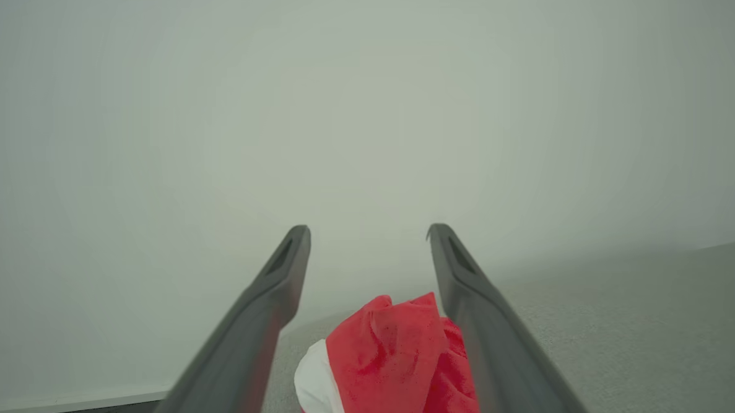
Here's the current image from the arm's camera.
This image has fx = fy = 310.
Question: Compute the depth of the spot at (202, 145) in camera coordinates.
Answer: 0.398 m.

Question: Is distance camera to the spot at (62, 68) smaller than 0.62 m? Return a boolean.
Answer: True

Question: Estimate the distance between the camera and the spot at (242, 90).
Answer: 0.373 m.

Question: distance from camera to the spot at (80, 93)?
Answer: 0.358 m.

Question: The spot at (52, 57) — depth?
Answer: 0.336 m.

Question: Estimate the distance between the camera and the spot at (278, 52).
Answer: 0.360 m.

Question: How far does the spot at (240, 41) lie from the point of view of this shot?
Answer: 0.349 m.

